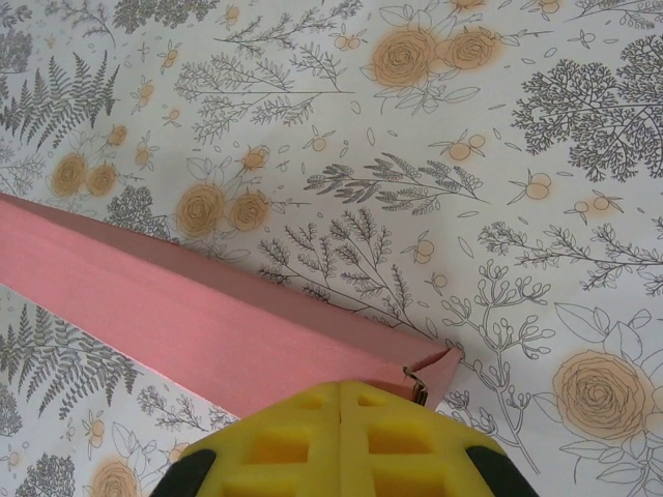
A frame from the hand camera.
- What is the distance between the camera and the spot at (538, 448)?
- 7.5 in
- What's the depth of the spot at (288, 153) in this frame?
- 10.8 in
- What's the depth of the spot at (451, 83) in this frame?
- 9.7 in
- Relative to the camera, is the spot at (287, 210) nearer than the spot at (50, 104)? True or false?
- True
